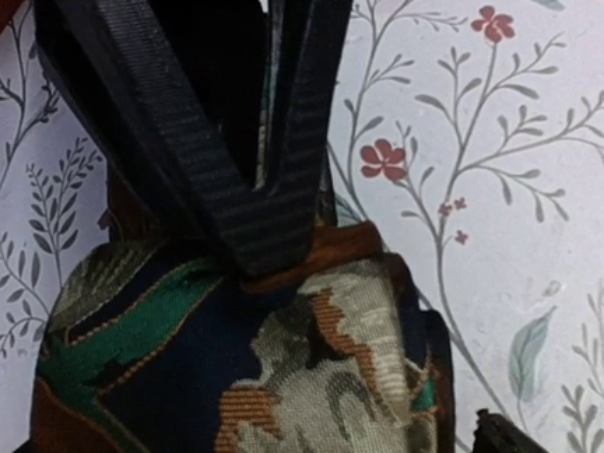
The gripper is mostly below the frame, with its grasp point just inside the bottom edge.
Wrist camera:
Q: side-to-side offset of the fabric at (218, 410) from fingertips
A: 0.009 m to the left
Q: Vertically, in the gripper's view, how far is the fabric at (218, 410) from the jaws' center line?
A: 0.032 m up
